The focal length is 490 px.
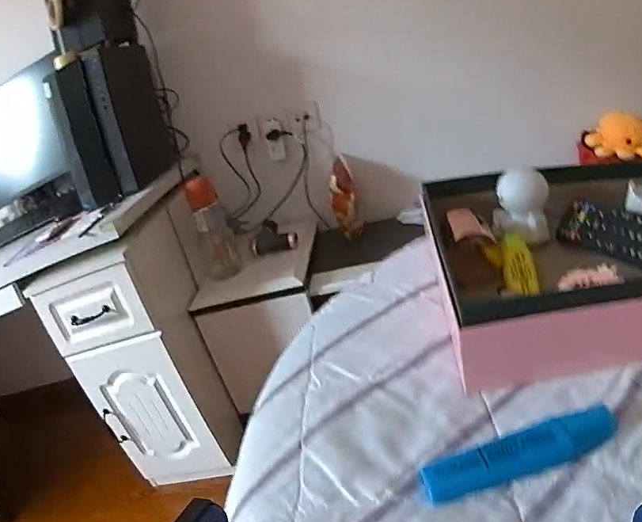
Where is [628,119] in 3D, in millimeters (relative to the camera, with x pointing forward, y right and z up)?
(1076, 778, 421)

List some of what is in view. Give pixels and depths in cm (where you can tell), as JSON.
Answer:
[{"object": "wooden floor", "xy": [66, 515], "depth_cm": 121.8}, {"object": "remote", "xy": [624, 238], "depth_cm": 31.8}, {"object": "blue marker-shaped case", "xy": [519, 453], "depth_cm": 20.0}, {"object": "monitor", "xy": [11, 146]}, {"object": "white desk", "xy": [106, 317], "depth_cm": 99.0}, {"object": "pink box", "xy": [636, 325], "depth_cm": 23.6}]

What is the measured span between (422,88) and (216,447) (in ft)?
3.562

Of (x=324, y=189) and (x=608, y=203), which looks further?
(x=324, y=189)

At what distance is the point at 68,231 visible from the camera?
0.992 meters

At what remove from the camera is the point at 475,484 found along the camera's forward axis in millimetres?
198

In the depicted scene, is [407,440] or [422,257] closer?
[407,440]

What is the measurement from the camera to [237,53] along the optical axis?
1.270 meters

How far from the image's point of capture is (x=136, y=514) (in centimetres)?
116.0

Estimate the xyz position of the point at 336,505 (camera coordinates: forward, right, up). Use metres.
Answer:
(0.214, 0.004, -0.116)

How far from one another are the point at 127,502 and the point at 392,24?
4.926ft

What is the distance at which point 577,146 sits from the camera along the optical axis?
1286 millimetres

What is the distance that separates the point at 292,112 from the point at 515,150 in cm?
64.0

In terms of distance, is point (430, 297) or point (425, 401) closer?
point (425, 401)

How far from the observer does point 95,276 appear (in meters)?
0.945

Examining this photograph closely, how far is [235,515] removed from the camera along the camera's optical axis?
0.233 meters

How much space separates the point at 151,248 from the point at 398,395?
2.914 feet

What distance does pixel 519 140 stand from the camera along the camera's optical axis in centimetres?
130.5
